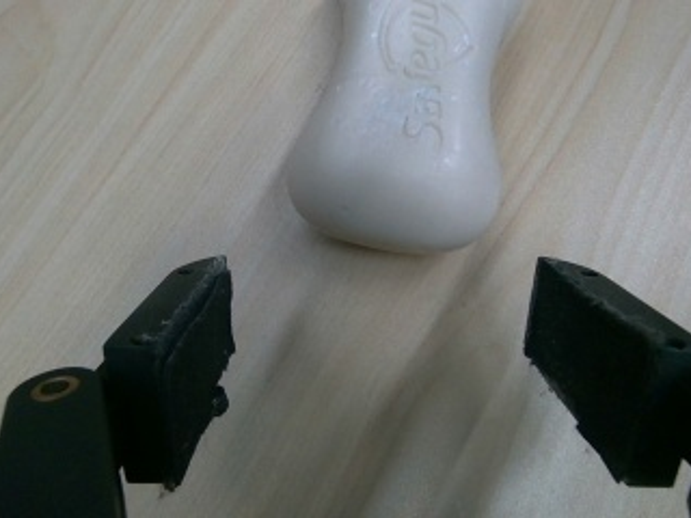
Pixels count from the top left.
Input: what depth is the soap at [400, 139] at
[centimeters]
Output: Roughly 10.4 centimeters from the viewpoint.
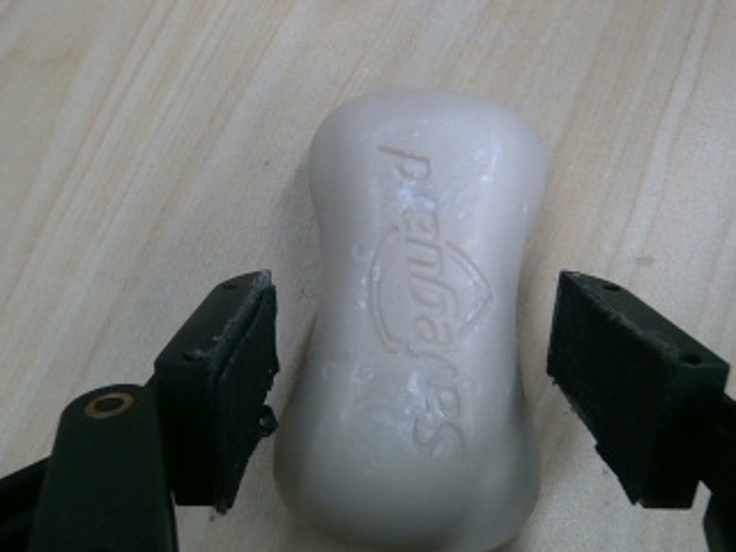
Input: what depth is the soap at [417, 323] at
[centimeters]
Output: Roughly 8.9 centimeters from the viewpoint.
